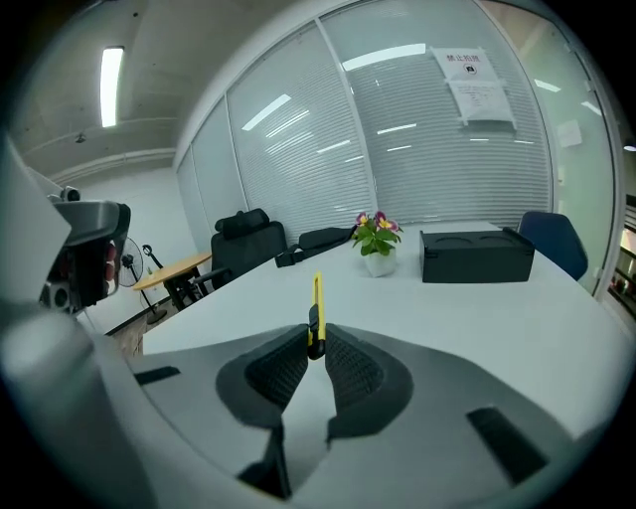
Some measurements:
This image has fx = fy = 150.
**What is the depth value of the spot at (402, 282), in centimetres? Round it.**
29 cm.

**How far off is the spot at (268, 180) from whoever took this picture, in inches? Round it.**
42 in.

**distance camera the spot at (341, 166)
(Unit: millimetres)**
776 mm.

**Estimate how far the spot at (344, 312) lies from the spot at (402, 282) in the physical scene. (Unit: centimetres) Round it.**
15 cm.

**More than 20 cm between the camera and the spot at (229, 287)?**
Yes.

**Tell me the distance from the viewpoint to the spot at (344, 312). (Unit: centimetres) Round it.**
26 cm.

